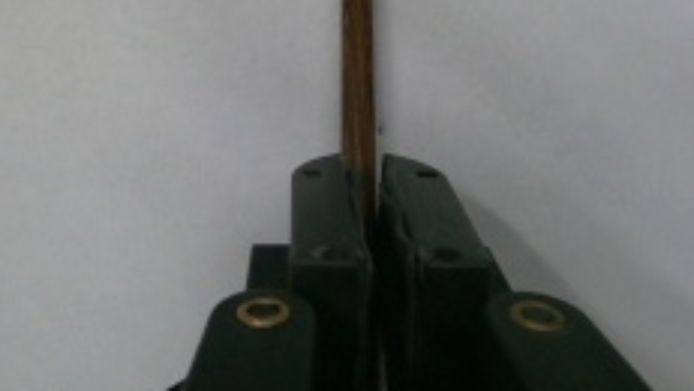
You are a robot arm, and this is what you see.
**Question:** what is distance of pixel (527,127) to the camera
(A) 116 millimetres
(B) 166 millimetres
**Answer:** (A)

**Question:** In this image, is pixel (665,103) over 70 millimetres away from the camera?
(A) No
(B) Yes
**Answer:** (B)

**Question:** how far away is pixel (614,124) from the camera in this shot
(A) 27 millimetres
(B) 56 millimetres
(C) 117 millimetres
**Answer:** (C)

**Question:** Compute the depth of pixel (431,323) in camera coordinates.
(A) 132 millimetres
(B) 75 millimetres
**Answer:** (B)

